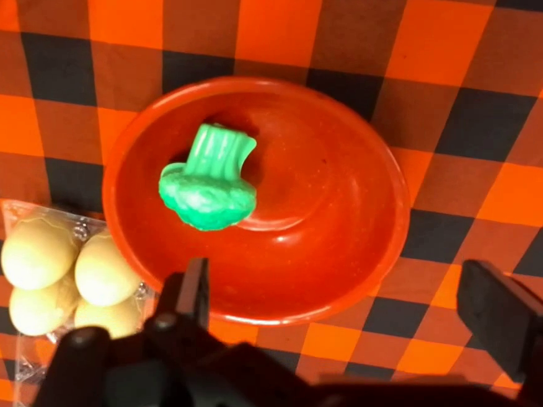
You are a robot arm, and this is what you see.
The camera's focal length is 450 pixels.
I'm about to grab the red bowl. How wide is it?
15.8cm
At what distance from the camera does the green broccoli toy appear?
24.2cm
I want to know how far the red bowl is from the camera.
26.9cm
